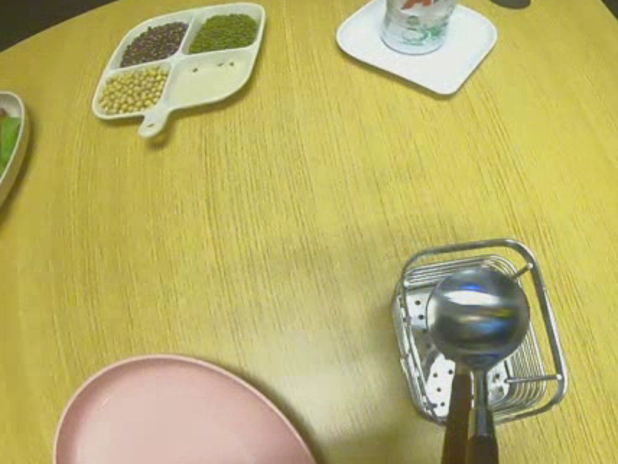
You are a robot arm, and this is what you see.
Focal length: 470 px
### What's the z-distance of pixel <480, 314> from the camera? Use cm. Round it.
14 cm.

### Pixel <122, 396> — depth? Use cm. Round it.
29 cm.

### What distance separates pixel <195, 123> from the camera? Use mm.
416 mm.

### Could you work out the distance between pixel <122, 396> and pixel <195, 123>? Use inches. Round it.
10 in.

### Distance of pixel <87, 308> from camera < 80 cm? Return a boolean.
True

